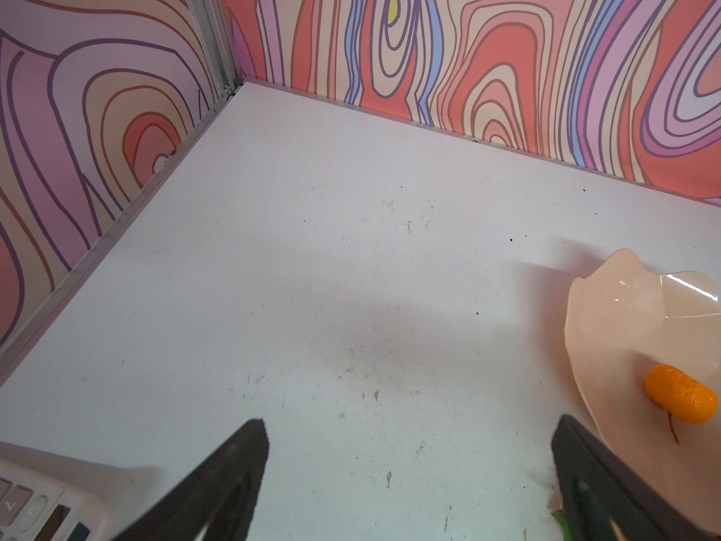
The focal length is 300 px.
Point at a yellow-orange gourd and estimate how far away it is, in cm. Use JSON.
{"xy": [676, 391], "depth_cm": 29.3}
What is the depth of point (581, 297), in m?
0.32
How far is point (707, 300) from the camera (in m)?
0.35
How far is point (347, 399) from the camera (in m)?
0.28
